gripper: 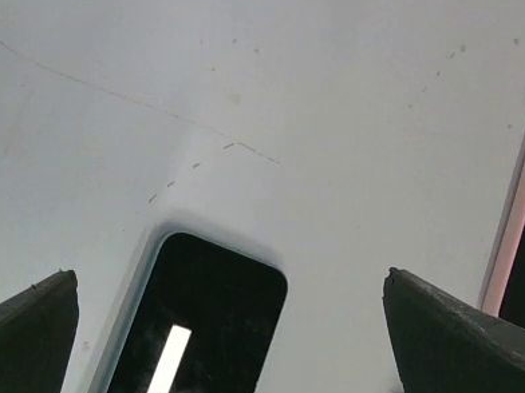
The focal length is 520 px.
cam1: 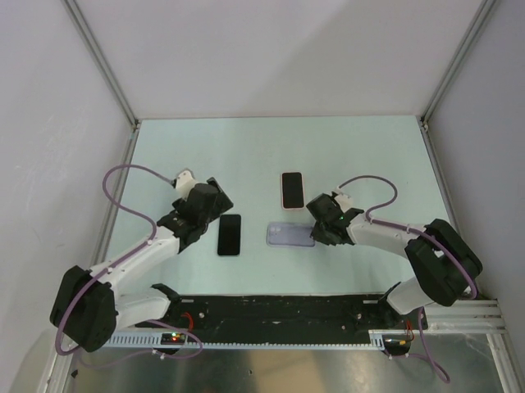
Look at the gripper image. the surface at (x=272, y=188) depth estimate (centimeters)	26
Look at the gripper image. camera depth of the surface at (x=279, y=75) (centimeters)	27
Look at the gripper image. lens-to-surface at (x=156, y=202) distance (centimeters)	24
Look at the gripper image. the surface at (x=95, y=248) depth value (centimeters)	22
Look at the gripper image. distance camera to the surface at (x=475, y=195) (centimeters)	32
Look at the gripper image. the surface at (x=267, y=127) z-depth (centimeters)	26
